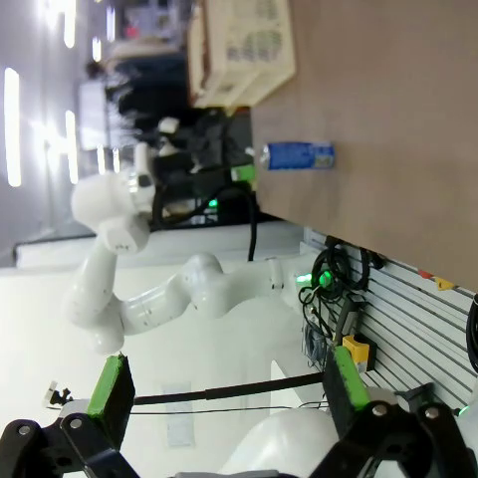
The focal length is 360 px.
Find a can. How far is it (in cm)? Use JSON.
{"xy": [297, 155], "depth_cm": 60.7}
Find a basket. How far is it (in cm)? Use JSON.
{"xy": [245, 45], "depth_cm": 69.4}
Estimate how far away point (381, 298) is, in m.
0.714
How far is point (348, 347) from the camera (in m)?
0.756
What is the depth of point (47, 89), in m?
2.597
